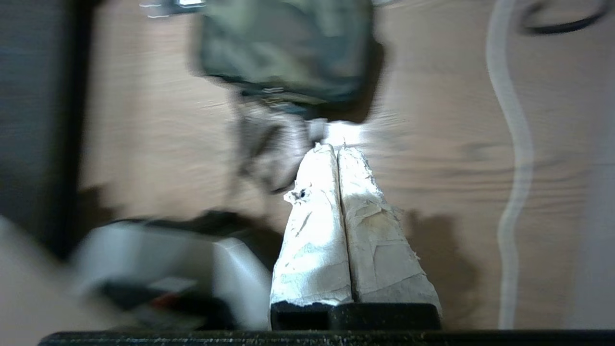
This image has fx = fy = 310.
sensor-to-camouflage bag at (285, 48) distance ... 21.4 inches
more distant of pixel (143, 237) / pixel (125, 40) ... pixel (125, 40)
farther target (pixel (398, 95), pixel (295, 97)) ... pixel (398, 95)
pixel (125, 40) / the camouflage bag at (285, 48) distance ... 20.3 inches
range to pixel (160, 23) ... 30.3 inches
farther object (pixel (192, 281) | pixel (244, 123)) ... pixel (244, 123)
